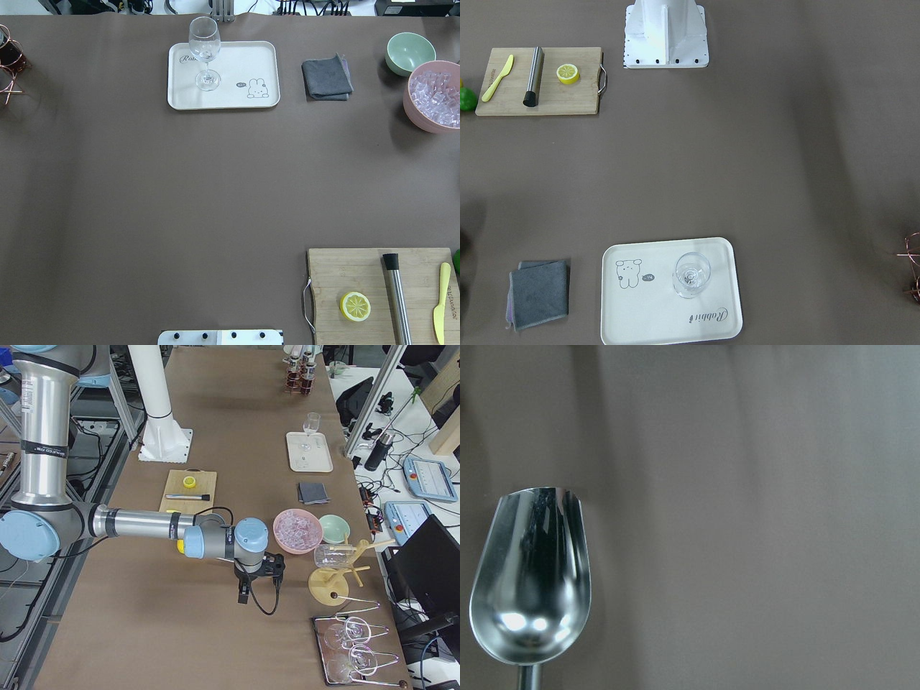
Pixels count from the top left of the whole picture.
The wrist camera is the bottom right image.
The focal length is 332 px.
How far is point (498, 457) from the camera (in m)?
0.306
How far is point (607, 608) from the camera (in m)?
0.309
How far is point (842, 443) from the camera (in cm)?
31.4
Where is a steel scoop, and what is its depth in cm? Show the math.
Pixel: (531, 575)
Opposite edges: (514, 664), (558, 488)
Size in the image = sqrt((558 - 514)**2 + (664 - 488)**2) = 181 px
True size ~ 14.5 cm
Depth = focal length * true size / size in the image = 332 * 14.5 / 181 = 26.6 cm
